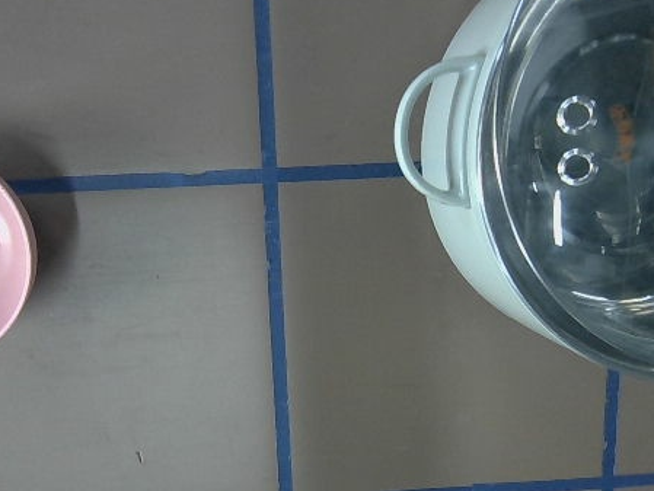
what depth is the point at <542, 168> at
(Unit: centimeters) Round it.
Around 42 centimeters
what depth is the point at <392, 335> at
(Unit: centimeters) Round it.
Around 47 centimeters
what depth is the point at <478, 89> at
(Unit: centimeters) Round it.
Around 32 centimeters
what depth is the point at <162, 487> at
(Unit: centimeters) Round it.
Around 47 centimeters
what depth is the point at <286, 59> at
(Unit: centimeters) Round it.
Around 44 centimeters
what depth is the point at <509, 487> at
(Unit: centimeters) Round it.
Around 49 centimeters
